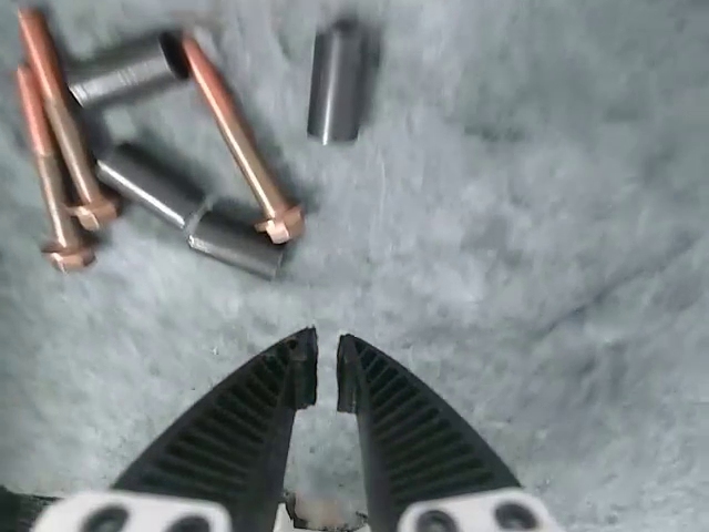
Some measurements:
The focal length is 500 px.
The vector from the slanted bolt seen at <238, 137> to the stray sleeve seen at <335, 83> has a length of 1.5 inches.
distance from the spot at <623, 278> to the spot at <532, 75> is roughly 3.6 inches
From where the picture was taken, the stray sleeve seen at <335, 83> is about 6.3 inches away.
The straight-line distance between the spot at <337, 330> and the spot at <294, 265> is 1.4 inches.
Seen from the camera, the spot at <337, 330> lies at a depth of 8.6 inches.
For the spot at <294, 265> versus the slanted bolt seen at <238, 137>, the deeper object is the spot at <294, 265>.
